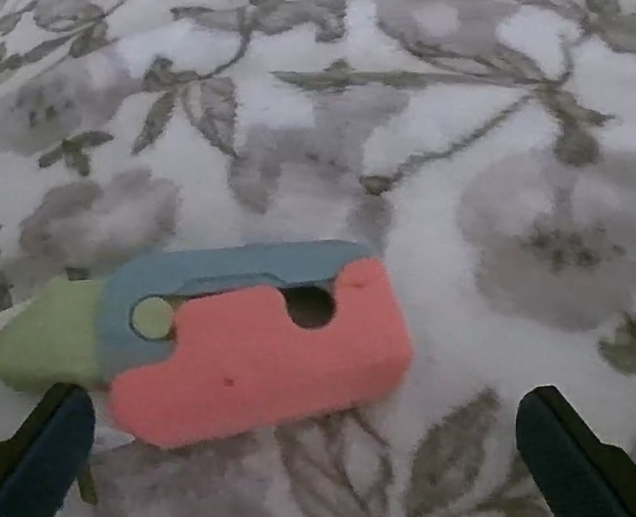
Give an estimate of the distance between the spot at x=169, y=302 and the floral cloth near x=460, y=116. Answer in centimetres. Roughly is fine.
10 cm
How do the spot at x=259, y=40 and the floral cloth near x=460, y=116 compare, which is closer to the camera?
the floral cloth near x=460, y=116
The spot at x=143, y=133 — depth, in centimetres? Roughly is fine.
18 cm
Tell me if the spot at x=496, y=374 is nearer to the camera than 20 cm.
yes
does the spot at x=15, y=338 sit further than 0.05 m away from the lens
yes
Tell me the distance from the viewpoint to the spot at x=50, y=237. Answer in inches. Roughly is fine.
7 in
